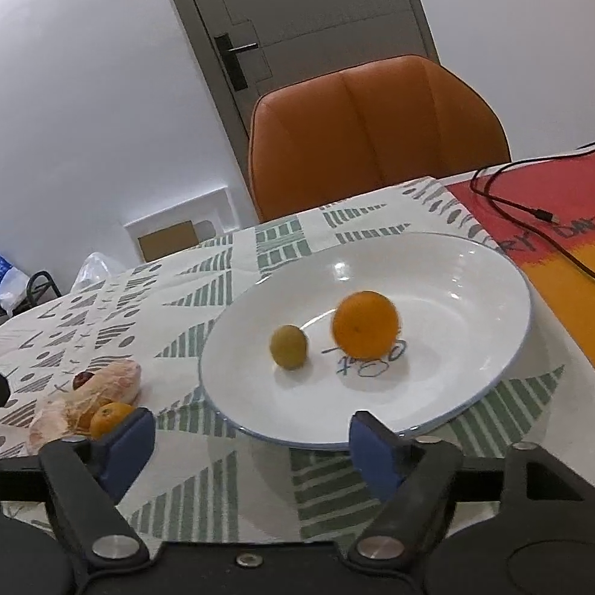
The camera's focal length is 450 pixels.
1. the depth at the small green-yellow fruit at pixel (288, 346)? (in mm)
287 mm.
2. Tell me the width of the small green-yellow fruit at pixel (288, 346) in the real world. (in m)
0.025 m.
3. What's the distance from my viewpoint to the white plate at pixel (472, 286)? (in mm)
269 mm.
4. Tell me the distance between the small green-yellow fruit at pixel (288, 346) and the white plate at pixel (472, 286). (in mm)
128 mm.
